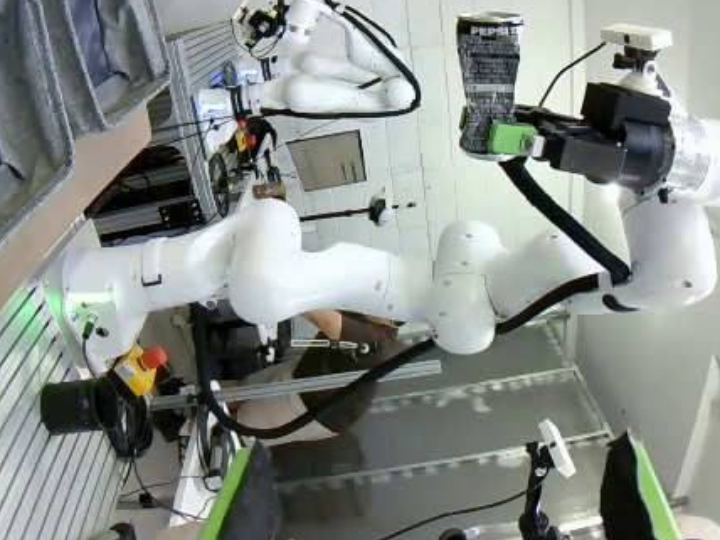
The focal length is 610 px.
1. So how far away from us is the spot at (702, 401) in this picture?
253 centimetres
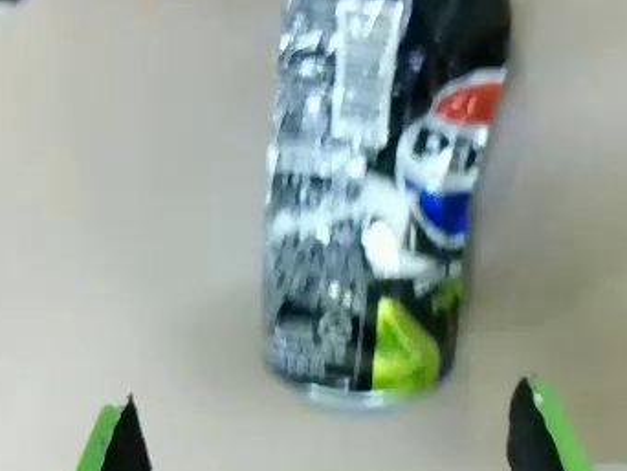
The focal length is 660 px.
2. So how far away from us is the spot at (211, 462) in this picture?
23 centimetres
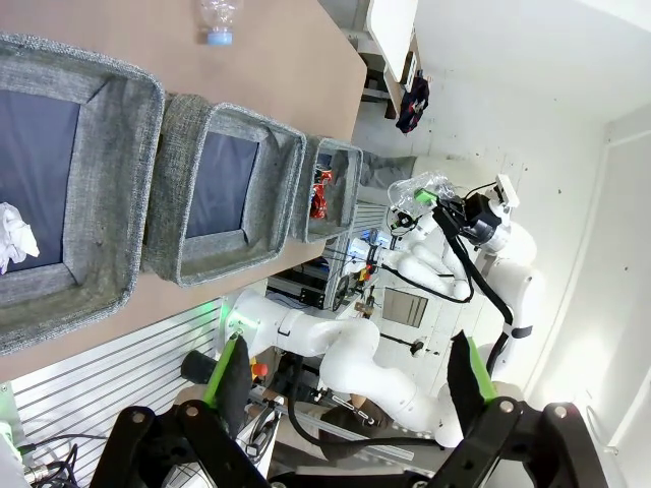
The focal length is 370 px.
3. So how far away from us is the spot at (101, 14) in this picture?
26 centimetres
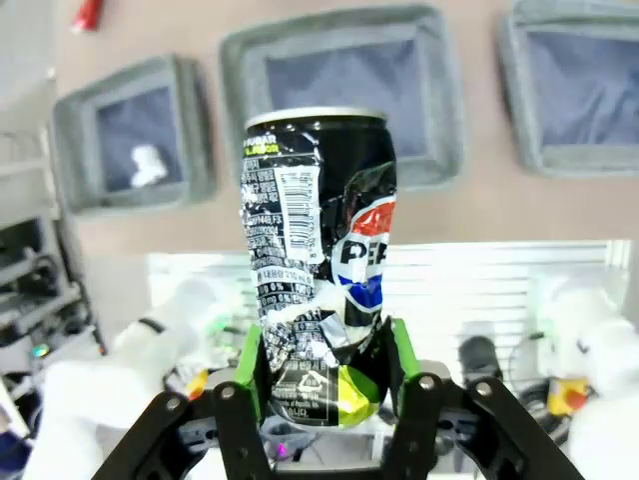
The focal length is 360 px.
4. So how far away from us is the spot at (307, 199) in this picture?
11 centimetres
